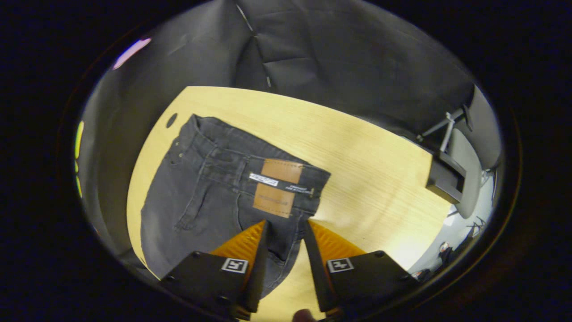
Input: Which sits in front relative to the camera, the waist at pixel (272, 179) or the spot at (255, 145)?
Output: The waist at pixel (272, 179), I think.
Input: Quick sanity check: the spot at (361, 184) more than 30cm out from the camera?
Output: no
Input: How far away from the viewer does the spot at (315, 208) sit?
Output: Somewhere near 13.7cm.
Input: Which sits closer to the camera, the spot at (320, 142) or the spot at (378, 224), in this frame?
Output: the spot at (378, 224)
